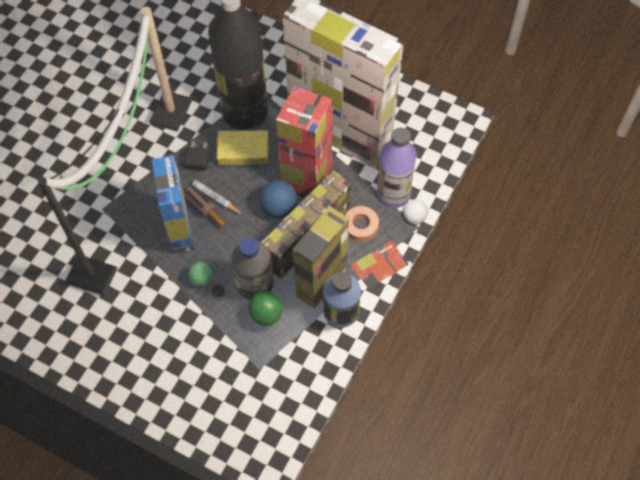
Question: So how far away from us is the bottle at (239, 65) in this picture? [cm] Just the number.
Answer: 160

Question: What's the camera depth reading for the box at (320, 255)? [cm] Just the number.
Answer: 146

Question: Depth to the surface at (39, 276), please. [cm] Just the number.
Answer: 164

